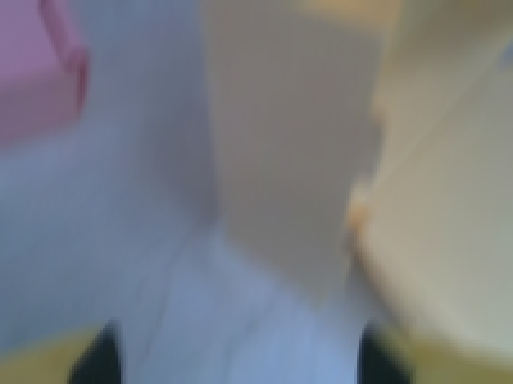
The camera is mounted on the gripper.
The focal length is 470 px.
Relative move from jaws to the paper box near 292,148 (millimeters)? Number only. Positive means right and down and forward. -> +12, -33, +28
